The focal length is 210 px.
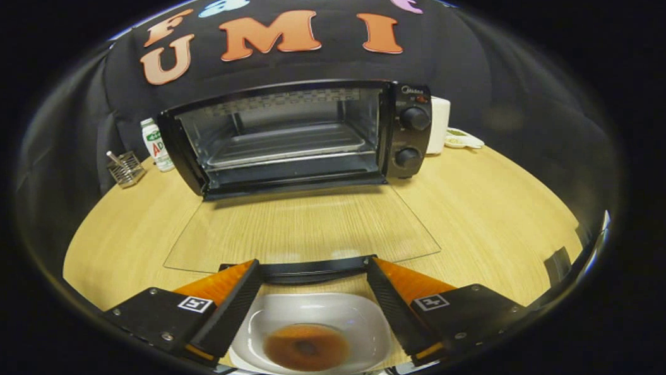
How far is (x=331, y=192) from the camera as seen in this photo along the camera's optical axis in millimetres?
317

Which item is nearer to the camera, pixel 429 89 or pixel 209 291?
pixel 209 291

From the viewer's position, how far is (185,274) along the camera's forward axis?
0.597 feet

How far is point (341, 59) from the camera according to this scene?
28.70 inches

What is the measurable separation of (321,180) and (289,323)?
218 mm

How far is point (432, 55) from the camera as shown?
71.6cm

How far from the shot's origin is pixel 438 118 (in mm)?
364

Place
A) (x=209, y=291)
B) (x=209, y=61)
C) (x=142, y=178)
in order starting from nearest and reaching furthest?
(x=209, y=291), (x=142, y=178), (x=209, y=61)

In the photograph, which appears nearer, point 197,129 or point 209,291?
point 209,291

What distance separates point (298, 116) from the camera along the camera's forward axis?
413mm

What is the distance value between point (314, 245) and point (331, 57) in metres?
0.871

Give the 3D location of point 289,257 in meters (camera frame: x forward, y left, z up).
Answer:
(0.214, 0.047, -0.090)

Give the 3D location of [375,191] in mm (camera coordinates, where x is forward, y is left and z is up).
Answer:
(317, -66, -7)

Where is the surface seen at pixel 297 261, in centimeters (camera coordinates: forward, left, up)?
(21.0, 3.8, -9.3)

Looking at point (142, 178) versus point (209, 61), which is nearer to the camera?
point (142, 178)

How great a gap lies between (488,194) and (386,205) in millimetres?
208

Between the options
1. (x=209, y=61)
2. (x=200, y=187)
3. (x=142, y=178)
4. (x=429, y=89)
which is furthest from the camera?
(x=209, y=61)

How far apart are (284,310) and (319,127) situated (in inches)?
14.59

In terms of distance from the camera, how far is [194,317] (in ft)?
0.177

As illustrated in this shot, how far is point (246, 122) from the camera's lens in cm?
40.6

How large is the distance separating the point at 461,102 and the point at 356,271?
3.853ft

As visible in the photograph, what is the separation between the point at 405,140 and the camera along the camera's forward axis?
262 mm

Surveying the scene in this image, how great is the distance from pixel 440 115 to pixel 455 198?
0.660 feet
